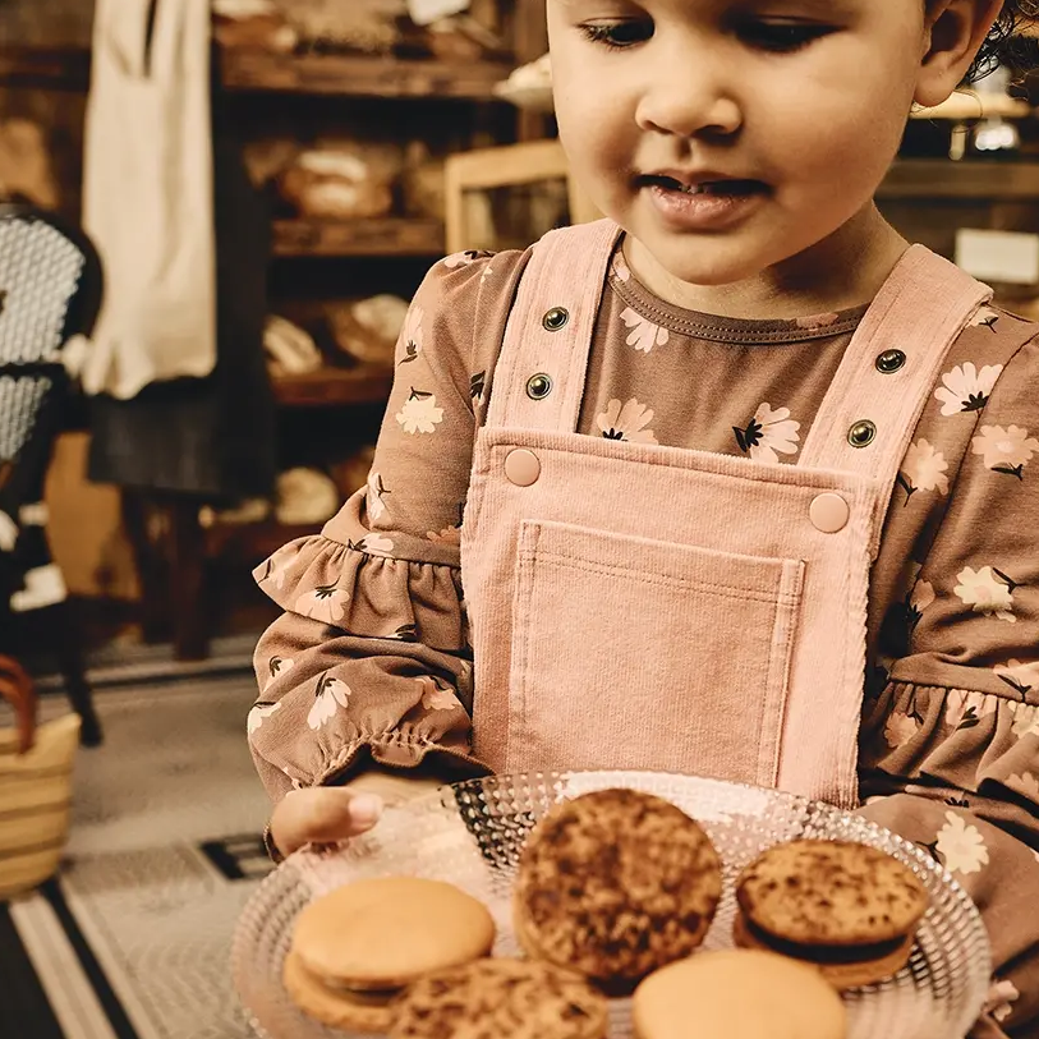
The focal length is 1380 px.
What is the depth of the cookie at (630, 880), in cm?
68.3
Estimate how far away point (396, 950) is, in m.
0.65
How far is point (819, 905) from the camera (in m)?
0.68
